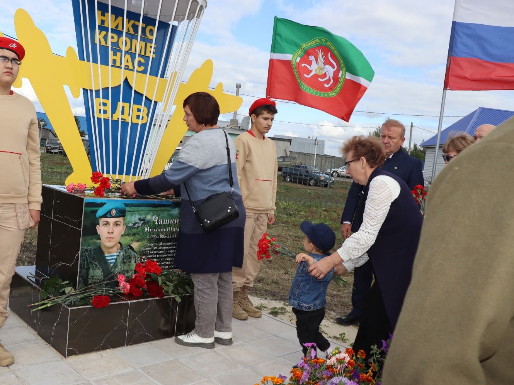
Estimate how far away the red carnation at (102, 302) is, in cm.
337.3
